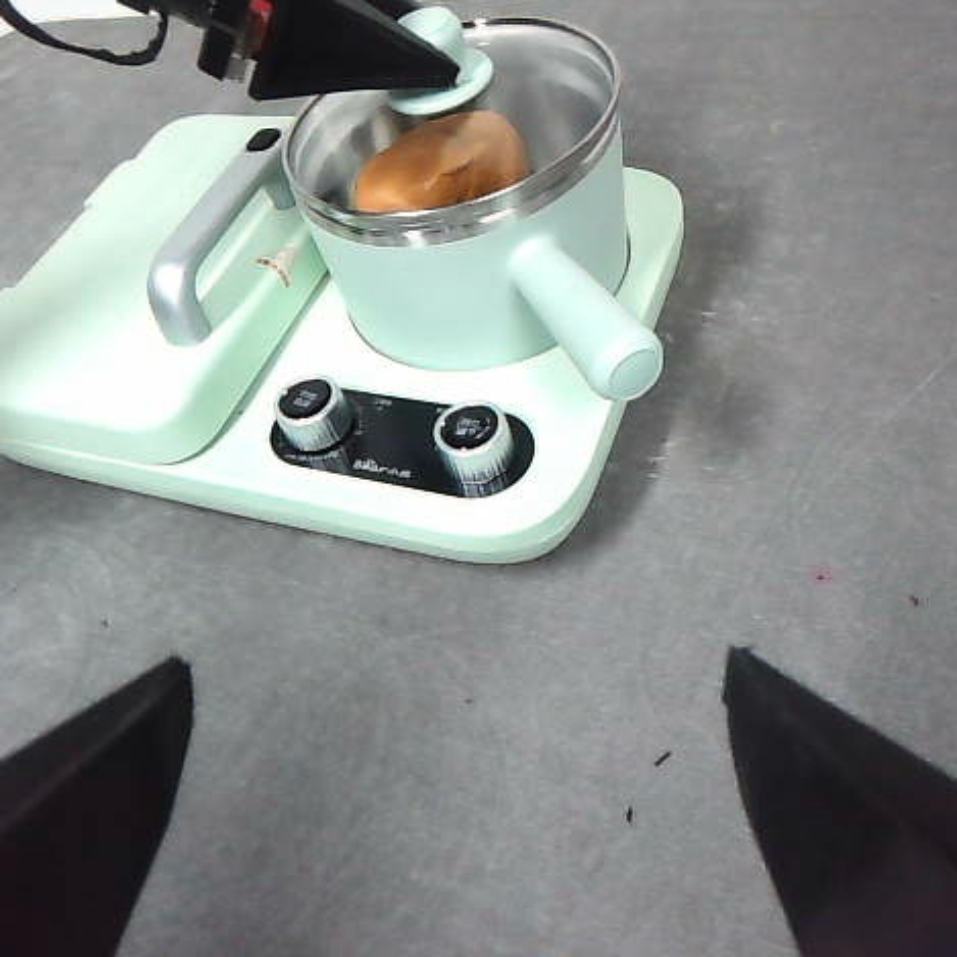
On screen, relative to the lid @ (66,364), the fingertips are lower.
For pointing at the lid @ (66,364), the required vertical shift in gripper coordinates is down.
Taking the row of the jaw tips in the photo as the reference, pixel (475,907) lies below it.
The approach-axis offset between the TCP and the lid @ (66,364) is 35 centimeters.
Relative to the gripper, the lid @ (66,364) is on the left.
